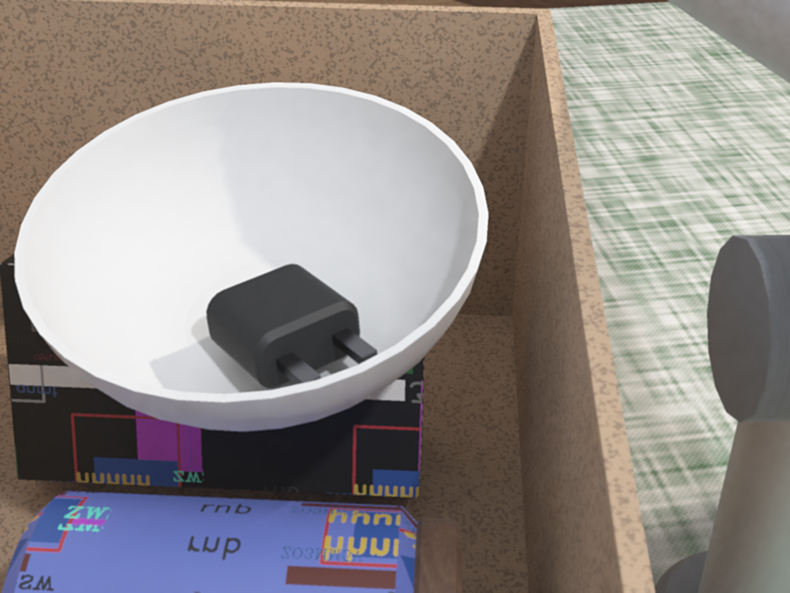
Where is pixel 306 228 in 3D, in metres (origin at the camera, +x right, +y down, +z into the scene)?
(-0.035, -0.027, 0.445)

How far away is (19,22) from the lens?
0.53 metres

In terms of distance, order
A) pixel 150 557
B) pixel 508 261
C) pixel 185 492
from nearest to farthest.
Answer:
1. pixel 150 557
2. pixel 185 492
3. pixel 508 261

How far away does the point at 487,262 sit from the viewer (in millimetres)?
587

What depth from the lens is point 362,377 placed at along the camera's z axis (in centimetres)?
33.4

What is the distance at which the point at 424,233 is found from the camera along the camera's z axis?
1.375 ft

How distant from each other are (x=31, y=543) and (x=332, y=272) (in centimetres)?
14.9

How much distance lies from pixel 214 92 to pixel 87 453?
0.16 metres

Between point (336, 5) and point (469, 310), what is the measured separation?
178 mm

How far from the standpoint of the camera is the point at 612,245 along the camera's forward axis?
67.3cm

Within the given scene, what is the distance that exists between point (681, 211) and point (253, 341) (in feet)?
1.35

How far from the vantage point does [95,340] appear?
390 millimetres

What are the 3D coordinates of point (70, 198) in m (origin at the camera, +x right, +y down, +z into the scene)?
(-0.118, -0.036, 0.409)

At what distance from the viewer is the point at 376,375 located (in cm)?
34.0

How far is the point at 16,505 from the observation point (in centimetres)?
48.3

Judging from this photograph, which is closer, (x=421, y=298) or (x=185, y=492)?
(x=421, y=298)

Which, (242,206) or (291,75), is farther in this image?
(291,75)
